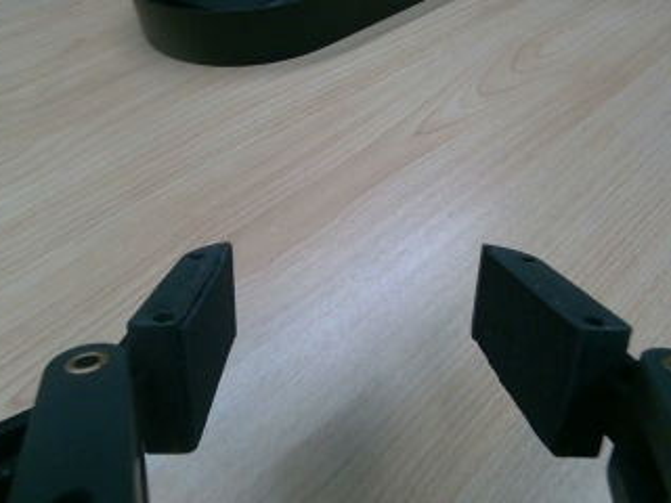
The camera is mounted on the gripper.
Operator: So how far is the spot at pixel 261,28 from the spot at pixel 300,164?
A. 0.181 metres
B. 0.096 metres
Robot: B.
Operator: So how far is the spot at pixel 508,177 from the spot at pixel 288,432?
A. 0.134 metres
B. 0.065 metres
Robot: A.
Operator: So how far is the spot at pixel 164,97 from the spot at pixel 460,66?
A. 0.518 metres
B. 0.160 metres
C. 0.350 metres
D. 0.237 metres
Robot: B.
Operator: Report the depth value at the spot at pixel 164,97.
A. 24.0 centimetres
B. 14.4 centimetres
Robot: A.
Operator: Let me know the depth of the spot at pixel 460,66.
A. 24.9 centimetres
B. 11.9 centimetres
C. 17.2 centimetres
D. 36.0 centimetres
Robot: A.
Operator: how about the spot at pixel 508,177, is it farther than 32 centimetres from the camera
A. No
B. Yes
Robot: A.
